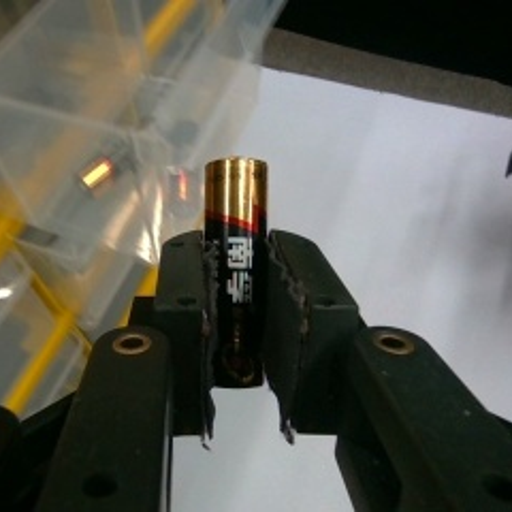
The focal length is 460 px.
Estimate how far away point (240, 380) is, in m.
0.091
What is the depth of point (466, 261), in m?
0.425
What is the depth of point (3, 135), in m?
0.153
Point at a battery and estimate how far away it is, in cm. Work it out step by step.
Location: (237, 173)
Edges: (236, 156), (236, 387)
Span in the image = 387 - 156 = 231 px
Physical span ~ 4.5 cm
Distance from the camera = focal length * physical span / span in the image = 460 * 4.5 / 231 = 9.0 cm
